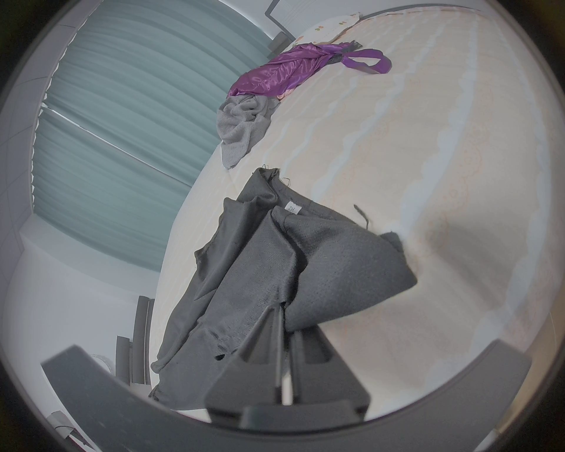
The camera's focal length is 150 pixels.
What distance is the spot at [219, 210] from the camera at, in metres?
0.31 metres
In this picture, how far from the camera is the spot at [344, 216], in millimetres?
108 millimetres
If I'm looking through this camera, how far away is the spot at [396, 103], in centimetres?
10 centimetres
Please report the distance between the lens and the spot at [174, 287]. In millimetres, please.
382 millimetres
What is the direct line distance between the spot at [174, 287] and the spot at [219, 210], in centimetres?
30 centimetres
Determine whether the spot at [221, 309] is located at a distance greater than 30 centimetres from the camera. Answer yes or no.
no
